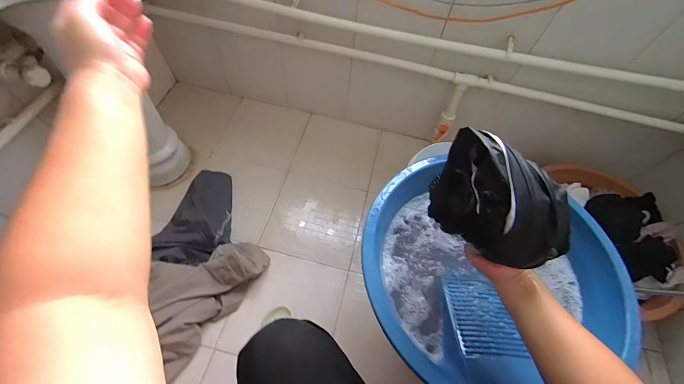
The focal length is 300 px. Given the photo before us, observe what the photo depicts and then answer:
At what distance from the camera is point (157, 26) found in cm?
115.4

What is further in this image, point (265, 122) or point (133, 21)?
point (265, 122)

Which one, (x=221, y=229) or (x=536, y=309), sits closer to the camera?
(x=536, y=309)

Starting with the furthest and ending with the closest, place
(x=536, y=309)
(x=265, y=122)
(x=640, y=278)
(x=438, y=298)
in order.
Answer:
(x=265, y=122), (x=640, y=278), (x=438, y=298), (x=536, y=309)

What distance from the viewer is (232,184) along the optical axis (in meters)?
1.088

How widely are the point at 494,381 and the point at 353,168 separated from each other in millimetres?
801

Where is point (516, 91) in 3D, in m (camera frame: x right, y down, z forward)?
(0.524, -0.303, 0.916)

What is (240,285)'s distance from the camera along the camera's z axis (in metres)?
0.902

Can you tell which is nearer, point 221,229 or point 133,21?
point 133,21

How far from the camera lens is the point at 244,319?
868 millimetres

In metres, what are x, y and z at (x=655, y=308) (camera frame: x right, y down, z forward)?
(0.867, 0.323, 0.842)

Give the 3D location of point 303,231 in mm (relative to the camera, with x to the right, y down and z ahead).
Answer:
(-131, 134, 1023)

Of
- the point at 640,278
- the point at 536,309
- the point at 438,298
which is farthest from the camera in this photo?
the point at 640,278

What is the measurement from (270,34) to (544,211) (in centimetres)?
92.5

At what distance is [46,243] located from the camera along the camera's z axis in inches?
8.03

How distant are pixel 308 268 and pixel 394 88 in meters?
0.677

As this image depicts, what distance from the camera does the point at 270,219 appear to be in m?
1.036

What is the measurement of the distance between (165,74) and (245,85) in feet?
1.028

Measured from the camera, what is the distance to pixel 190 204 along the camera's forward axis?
100.6 cm

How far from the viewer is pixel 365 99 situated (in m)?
1.135

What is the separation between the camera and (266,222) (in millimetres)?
1029

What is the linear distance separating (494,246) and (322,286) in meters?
0.637

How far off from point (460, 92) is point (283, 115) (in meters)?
0.705
